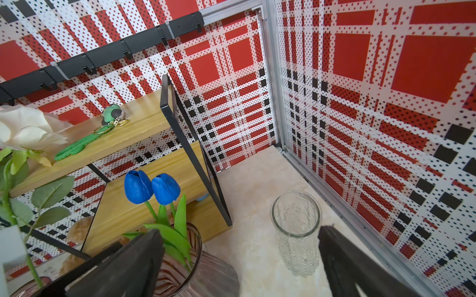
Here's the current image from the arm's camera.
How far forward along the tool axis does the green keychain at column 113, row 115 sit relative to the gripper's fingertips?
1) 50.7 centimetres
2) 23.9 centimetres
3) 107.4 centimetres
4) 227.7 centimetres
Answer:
2
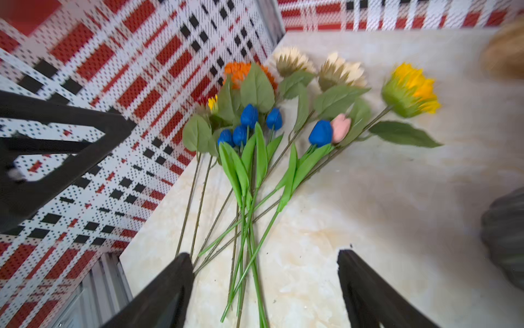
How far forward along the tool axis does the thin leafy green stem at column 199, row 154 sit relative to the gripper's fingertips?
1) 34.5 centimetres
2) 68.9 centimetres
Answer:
1
